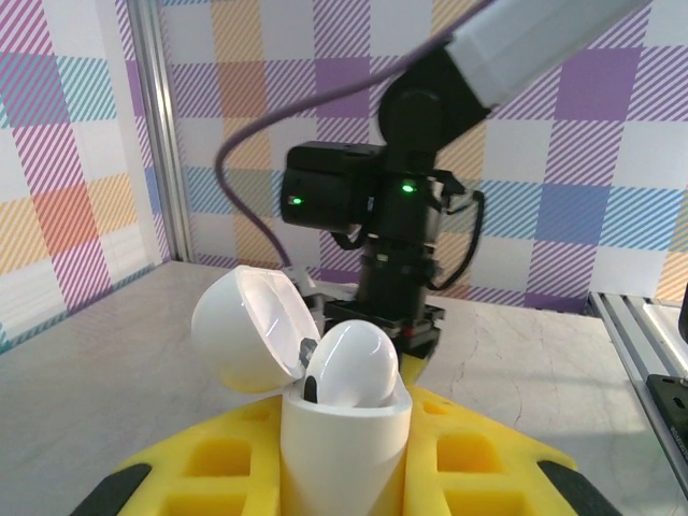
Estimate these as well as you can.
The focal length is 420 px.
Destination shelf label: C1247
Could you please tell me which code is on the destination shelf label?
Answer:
C1247
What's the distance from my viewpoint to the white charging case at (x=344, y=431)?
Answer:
5.8cm.
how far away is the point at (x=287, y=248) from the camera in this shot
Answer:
79.0cm.
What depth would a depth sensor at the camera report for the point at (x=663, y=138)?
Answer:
54.9cm.
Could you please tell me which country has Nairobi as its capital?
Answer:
Kenya
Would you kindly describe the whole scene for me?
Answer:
A gripper is holding a small white case with its rounded lid open and a smooth white piece inside. Behind it, a black and white robot arm with small green lights stands over a pale grey surface. The walls around the work area have a colourful checked pattern.
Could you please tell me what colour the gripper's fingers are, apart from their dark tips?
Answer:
Bright yellow
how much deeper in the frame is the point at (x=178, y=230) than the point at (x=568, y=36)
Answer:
57.4cm.
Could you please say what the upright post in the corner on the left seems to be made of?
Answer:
It seems to be made of metal.
